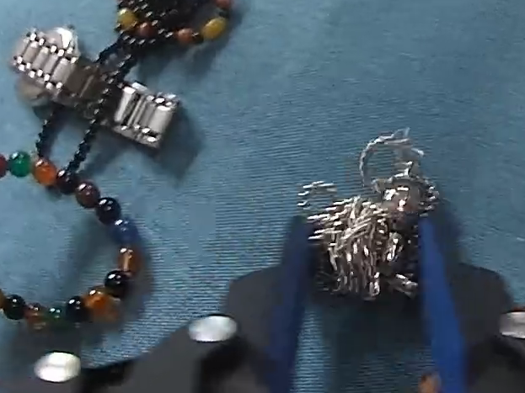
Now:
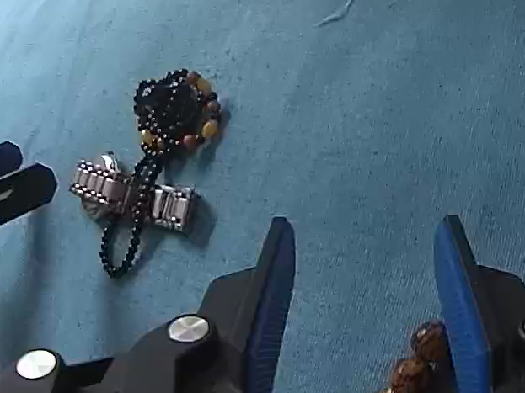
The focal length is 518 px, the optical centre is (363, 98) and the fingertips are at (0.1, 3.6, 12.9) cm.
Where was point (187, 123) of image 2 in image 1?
[185, 14]
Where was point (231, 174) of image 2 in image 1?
[232, 91]
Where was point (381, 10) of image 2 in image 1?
out of view
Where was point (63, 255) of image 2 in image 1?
out of view
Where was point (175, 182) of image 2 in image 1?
[151, 82]
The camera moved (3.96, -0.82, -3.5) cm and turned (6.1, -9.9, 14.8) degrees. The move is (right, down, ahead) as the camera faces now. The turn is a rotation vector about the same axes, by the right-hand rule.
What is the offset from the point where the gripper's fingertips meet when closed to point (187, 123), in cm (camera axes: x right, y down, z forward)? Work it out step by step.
Match in image 1: (185, 14)
Lens distortion: small
With the camera's turn undone = (185, 14) rotated by (-6.1, 9.9, -14.8) degrees = (273, 106)
Parallax in x = 273 - 187 = 86 px
Pixels from centre = 273 - 363 = -90 px
Depth = (focal length * move right - pixels from centre * move ahead) / parallax = (518 * 3.96 - (-90) * (-3.5)) / 86 = (2051.28 - 315) / 86 = 1736.28 / 86 = 20.2 cm
Right of the camera ~ -7.2 cm
Down from the camera ~ 1.0 cm
From the fingertips = (right, down, depth) - fingertips = (-7.2, 1.0, 20.2) - (0.1, 3.6, 12.9) = (-7.3, -2.6, 7.3) cm
Is that point where the fingertips would close? no
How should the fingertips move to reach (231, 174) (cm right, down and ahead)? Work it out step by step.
Match in image 1: (232, 91)
Lens distortion: small
With the camera's turn undone = (232, 91) rotated by (-6.1, 9.9, -14.8) degrees = (332, 167)
Parallax in x = 332 - 231 = 101 px
Pixels from centre = 332 - 363 = -31 px
Depth = (focal length * move right - pixels from centre * move ahead) / parallax = (518 * 3.96 - (-31) * (-3.5)) / 101 = (2051.28 - 108.5) / 101 = 1942.78 / 101 = 19.2 cm
Right of the camera ~ -5.1 cm
Down from the camera ~ 2.9 cm
From the fingertips = (right, down, depth) - fingertips = (-5.1, 2.9, 19.2) - (0.1, 3.6, 12.9) = (-5.2, -0.7, 6.3) cm
Is that point where the fingertips would close? no
